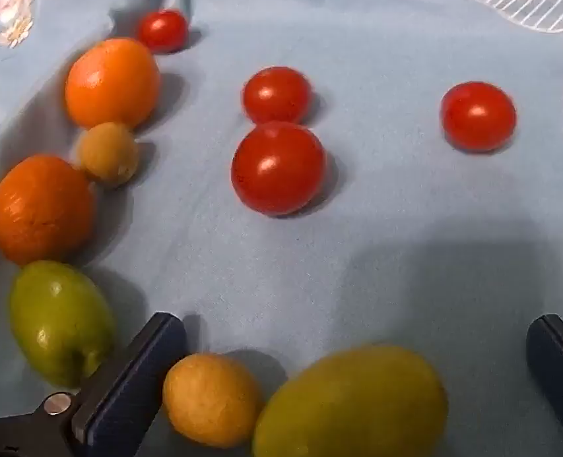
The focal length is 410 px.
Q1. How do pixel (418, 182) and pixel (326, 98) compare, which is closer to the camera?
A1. Pixel (418, 182).

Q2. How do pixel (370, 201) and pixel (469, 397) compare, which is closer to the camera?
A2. Pixel (469, 397).

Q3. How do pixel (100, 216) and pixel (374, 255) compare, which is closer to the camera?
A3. Pixel (374, 255).

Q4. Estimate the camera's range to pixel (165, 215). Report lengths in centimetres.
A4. Approx. 14.8 cm.

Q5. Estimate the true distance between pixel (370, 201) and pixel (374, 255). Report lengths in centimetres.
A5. Approx. 2.2 cm.

